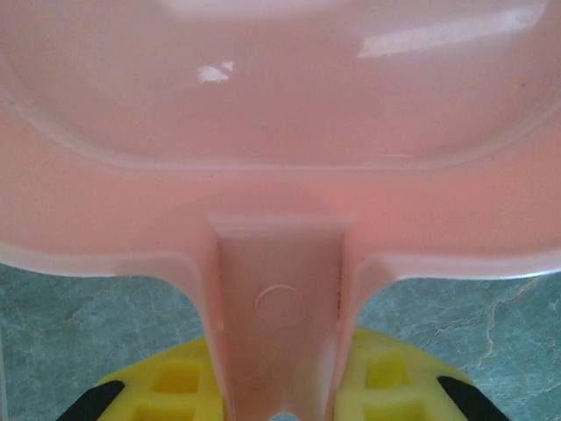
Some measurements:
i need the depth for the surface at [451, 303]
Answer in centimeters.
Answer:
30.9cm
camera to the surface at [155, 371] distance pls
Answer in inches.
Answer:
2.5in
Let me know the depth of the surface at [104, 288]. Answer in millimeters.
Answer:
360mm
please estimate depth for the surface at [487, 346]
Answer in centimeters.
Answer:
30.1cm
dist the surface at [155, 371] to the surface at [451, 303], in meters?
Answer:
0.310m
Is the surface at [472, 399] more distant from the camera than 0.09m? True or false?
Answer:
False
